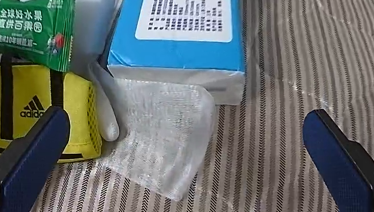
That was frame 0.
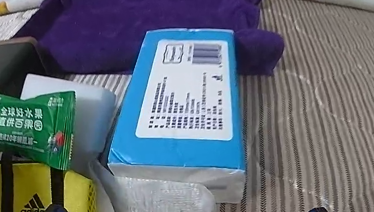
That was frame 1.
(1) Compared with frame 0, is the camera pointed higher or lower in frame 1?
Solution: Higher
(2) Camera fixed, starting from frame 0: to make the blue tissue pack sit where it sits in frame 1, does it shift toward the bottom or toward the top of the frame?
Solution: Toward the bottom
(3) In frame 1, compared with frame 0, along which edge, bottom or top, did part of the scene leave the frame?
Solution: Bottom
